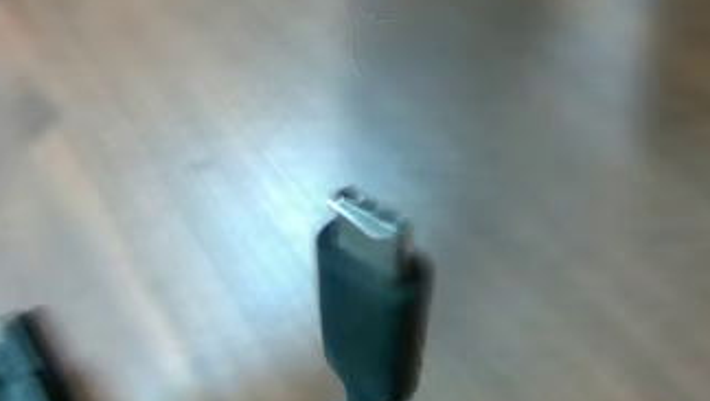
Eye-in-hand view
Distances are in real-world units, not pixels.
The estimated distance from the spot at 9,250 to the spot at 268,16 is 27.9 cm.
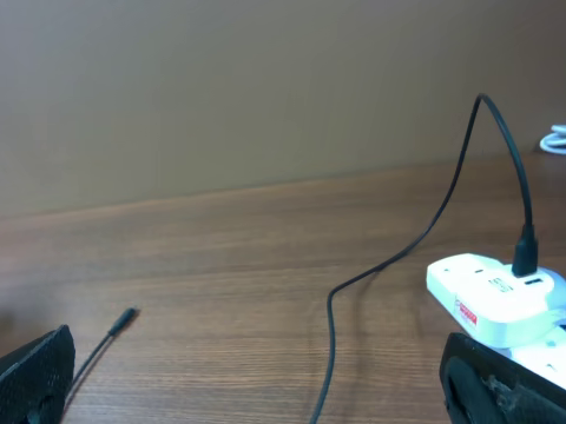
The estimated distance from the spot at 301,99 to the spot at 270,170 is 12.2 cm.
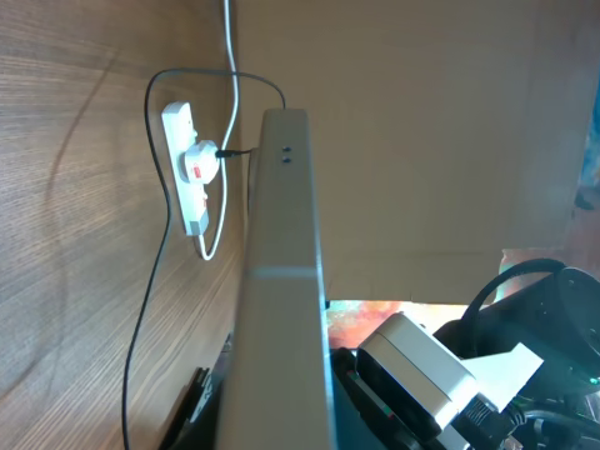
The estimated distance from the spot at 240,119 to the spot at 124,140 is 53.5 cm.
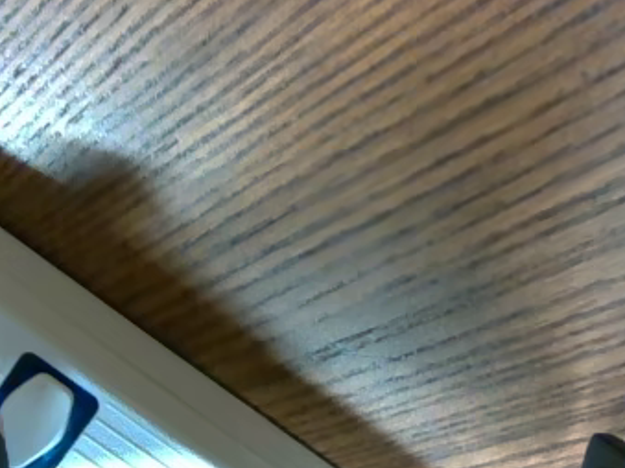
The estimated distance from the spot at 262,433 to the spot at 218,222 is 4.2 cm.
